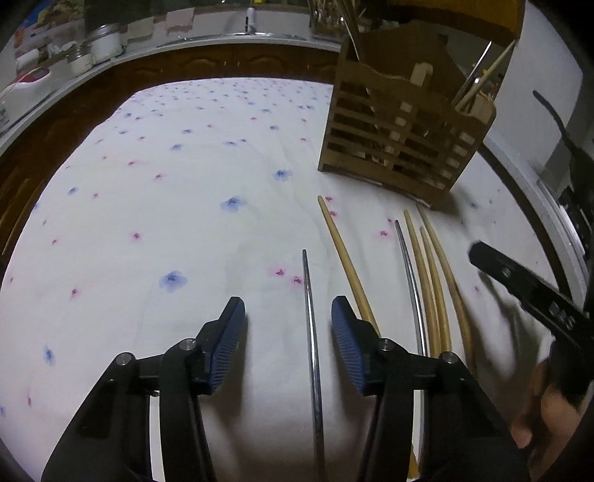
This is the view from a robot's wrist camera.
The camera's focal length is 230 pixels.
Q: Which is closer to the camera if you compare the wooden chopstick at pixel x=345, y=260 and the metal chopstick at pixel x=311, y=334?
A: metal chopstick
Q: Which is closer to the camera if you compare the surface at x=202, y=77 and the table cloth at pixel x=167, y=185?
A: table cloth at pixel x=167, y=185
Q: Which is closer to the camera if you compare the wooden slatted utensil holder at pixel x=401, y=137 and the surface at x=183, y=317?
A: surface at x=183, y=317
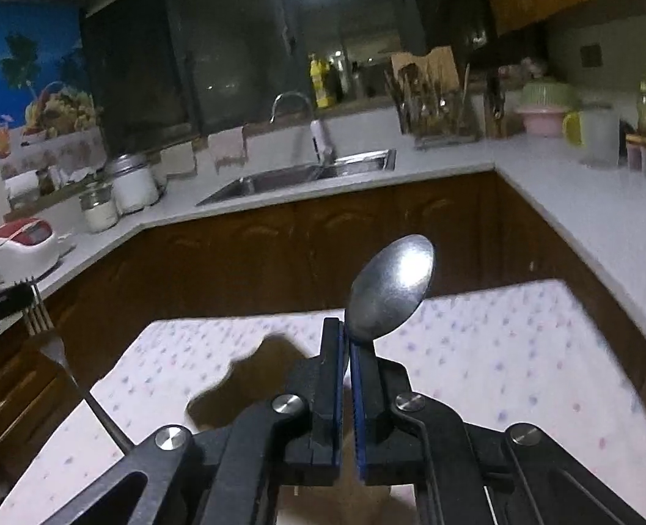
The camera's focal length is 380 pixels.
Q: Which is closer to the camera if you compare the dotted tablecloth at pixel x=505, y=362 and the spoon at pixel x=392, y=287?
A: spoon
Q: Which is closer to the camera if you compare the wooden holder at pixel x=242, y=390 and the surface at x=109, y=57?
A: wooden holder at pixel x=242, y=390
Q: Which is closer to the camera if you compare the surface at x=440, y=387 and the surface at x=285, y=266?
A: surface at x=440, y=387
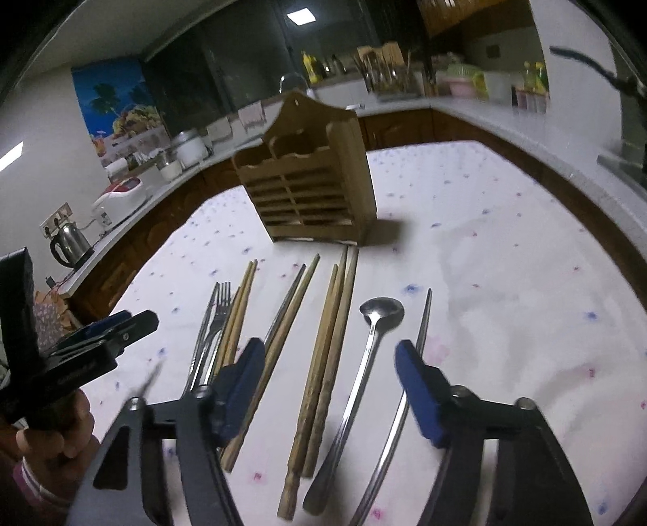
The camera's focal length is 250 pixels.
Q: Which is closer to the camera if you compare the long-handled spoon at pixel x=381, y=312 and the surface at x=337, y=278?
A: long-handled spoon at pixel x=381, y=312
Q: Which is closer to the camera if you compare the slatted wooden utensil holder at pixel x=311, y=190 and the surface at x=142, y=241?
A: slatted wooden utensil holder at pixel x=311, y=190
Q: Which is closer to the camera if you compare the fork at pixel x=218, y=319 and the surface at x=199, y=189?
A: fork at pixel x=218, y=319
